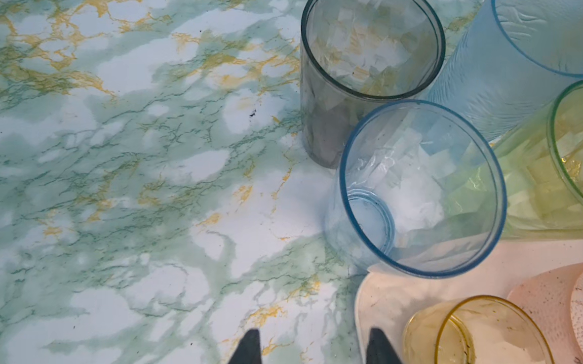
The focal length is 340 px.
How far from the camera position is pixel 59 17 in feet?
1.097

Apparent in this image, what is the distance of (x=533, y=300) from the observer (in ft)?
0.784

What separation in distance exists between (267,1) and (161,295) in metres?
0.284

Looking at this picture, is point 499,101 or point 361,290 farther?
point 361,290

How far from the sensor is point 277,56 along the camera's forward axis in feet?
1.110

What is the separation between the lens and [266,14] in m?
0.350

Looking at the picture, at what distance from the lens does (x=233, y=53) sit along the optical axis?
1.100 feet

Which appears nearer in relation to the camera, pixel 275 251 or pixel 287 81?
pixel 275 251

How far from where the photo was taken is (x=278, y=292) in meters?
0.279

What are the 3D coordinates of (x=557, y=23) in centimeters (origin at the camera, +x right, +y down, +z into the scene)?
(18.9, -10.5, 22.3)

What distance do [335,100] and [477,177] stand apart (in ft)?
0.281

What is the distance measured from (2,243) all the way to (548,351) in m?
0.382

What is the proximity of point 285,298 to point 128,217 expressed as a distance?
0.141 m

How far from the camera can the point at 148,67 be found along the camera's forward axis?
326 mm

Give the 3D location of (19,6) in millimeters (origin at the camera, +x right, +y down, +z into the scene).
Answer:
(-263, -160, 335)

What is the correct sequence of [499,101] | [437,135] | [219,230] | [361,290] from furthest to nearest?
[219,230], [361,290], [499,101], [437,135]

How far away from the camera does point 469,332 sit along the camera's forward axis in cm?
26.6
